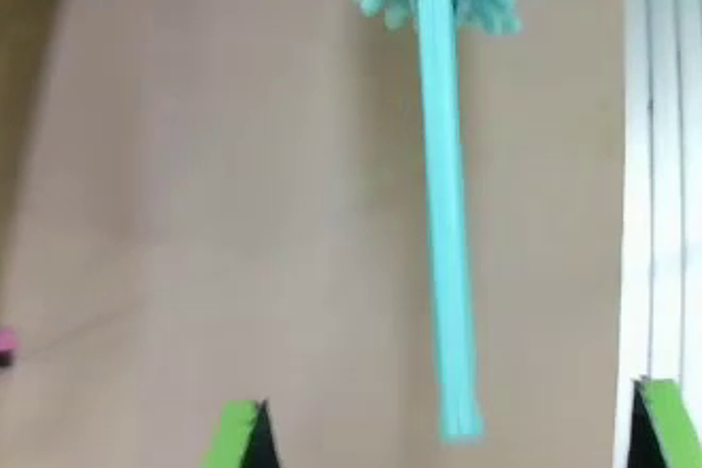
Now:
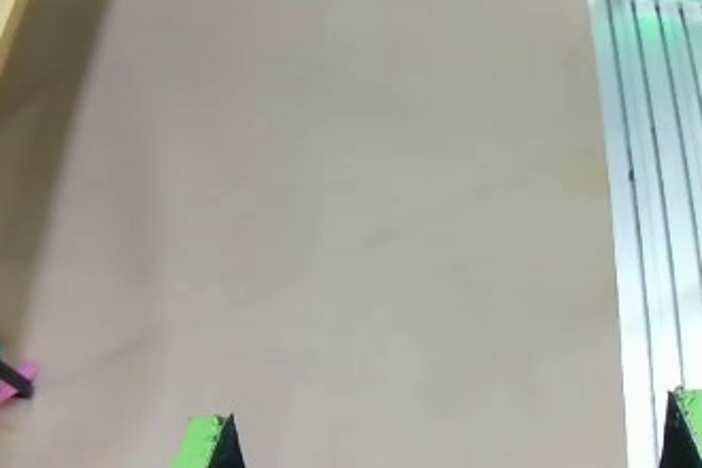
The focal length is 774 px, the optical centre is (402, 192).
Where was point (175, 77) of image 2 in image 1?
[157, 6]
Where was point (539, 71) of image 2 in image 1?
[561, 10]
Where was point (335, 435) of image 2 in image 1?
[320, 414]
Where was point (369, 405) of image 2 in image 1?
[356, 384]
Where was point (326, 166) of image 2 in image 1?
[320, 116]
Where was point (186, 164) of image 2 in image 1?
[168, 110]
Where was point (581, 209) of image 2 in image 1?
[595, 175]
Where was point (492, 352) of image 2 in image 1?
[487, 331]
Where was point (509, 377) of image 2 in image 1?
[503, 359]
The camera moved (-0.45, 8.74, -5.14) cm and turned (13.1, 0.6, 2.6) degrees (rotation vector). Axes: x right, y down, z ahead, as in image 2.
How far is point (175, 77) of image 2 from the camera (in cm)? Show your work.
Same point in image 1: (157, 6)
Lens distortion: too large to triangulate
Depth ~ 58.2 cm
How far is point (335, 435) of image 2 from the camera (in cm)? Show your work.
Same point in image 1: (320, 414)
Lens distortion: too large to triangulate
Depth ~ 47.0 cm
